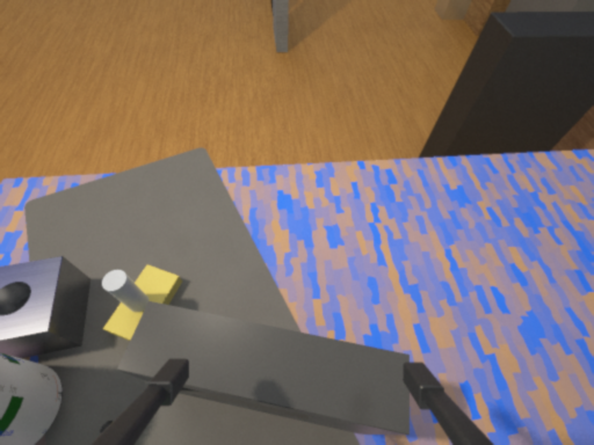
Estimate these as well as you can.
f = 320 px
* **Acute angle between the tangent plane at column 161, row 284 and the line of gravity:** 90 degrees
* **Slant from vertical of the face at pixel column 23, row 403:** 0 degrees
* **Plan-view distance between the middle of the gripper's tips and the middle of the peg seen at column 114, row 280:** 15.8 centimetres
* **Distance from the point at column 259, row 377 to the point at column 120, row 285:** 14.3 centimetres
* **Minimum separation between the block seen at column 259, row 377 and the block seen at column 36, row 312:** 9.5 centimetres
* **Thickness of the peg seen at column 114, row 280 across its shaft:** 1.8 centimetres
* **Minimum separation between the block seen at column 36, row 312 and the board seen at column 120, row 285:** 2.2 centimetres
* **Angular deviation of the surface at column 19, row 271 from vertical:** 90 degrees
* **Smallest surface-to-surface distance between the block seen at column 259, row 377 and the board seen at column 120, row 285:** 4.1 centimetres
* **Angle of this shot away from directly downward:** 34 degrees
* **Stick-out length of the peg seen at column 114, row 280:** 5.2 centimetres
